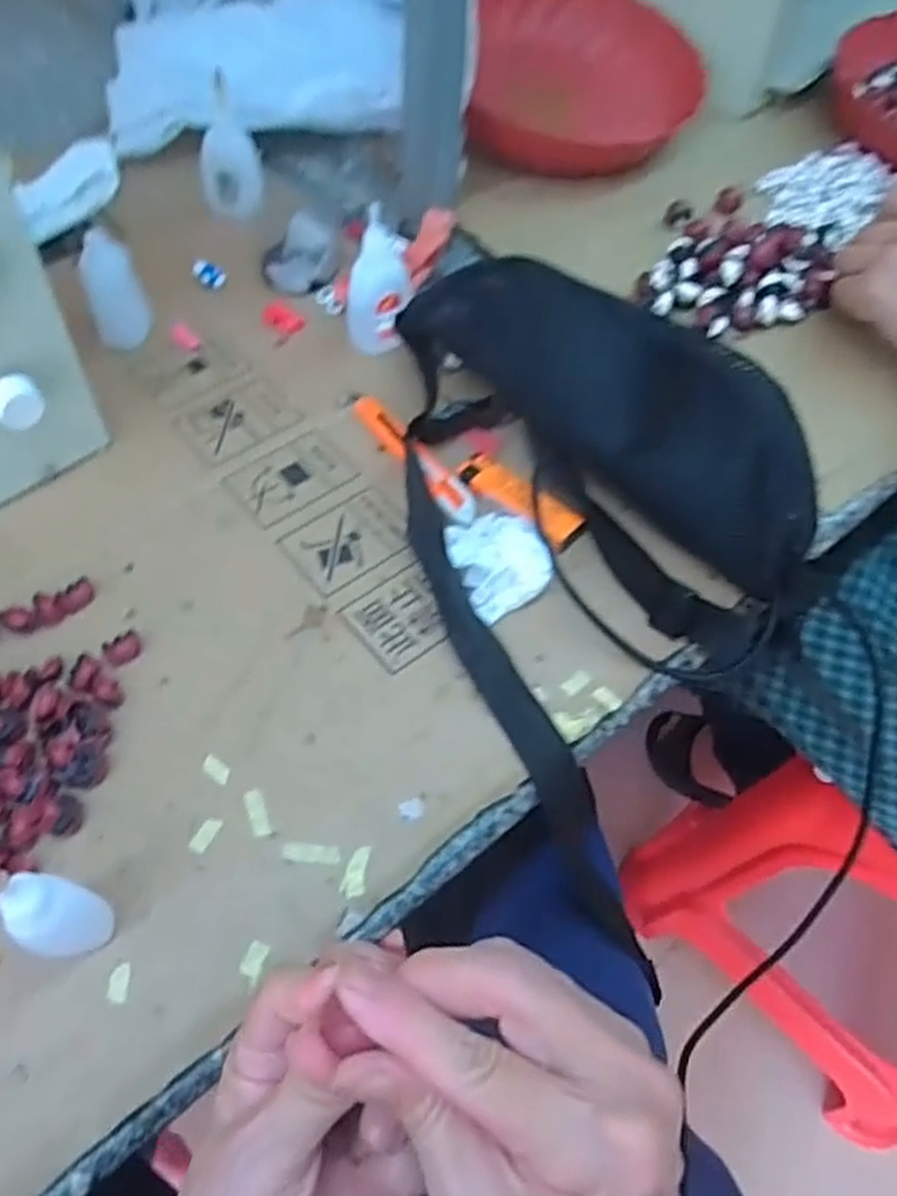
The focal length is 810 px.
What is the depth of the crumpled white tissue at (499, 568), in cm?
44.9
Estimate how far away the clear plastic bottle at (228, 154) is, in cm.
60.9
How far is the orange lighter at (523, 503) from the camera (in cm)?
47.3
